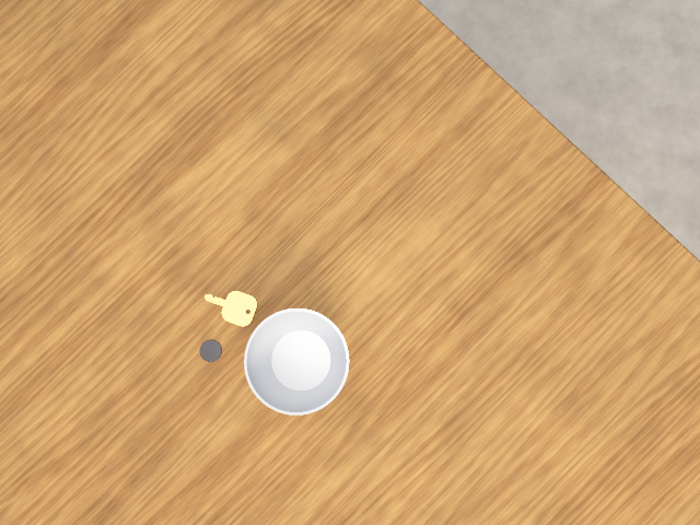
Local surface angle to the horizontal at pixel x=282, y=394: 47 degrees
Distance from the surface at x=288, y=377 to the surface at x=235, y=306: 7.7 cm
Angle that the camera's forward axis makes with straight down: 8 degrees
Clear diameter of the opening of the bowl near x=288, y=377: 8.2 cm
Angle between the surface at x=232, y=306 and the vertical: 90 degrees
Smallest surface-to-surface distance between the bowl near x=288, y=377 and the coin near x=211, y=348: 3.6 cm
